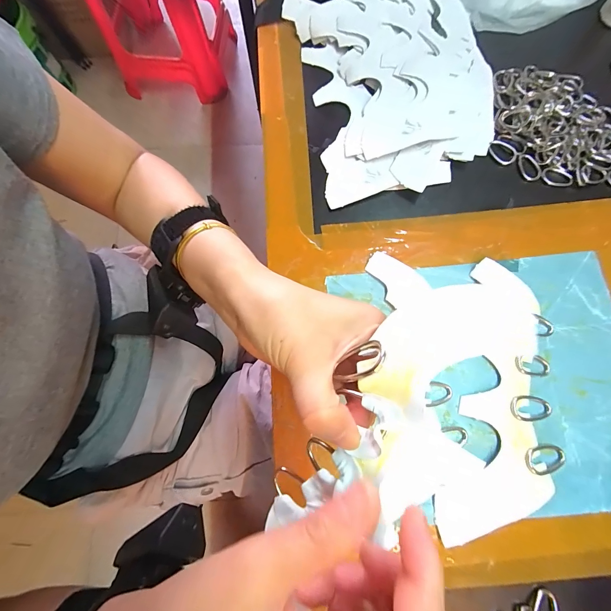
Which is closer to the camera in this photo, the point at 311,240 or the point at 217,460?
the point at 311,240

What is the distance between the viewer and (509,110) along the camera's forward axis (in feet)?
1.039

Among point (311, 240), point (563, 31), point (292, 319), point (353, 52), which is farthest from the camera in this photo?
point (563, 31)

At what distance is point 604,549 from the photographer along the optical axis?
0.755 feet

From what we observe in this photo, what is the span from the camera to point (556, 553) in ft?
0.764

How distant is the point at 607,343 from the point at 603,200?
0.460 feet

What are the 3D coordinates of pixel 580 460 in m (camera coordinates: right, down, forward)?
(0.217, 0.122, 0.247)

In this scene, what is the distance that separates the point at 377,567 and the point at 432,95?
1.186 ft

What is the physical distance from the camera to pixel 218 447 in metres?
0.376

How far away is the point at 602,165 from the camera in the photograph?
12.11 inches

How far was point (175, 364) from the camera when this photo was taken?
0.369 metres

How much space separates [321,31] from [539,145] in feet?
0.834

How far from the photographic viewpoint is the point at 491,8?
0.347m

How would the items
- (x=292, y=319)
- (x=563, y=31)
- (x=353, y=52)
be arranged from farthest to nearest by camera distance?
(x=563, y=31) → (x=353, y=52) → (x=292, y=319)

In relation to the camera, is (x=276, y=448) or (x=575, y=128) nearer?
(x=276, y=448)

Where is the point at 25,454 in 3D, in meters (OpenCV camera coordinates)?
(-0.175, 0.093, 0.195)

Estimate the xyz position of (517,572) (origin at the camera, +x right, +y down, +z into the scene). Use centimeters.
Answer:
(15.7, 19.8, 23.2)

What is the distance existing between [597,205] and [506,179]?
8.7 centimetres

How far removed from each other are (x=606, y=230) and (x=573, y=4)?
0.275 meters

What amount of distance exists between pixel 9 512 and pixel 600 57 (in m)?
0.989

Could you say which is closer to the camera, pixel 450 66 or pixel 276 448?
pixel 276 448

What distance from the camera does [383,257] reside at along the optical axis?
281mm

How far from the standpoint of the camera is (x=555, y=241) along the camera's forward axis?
0.289 m
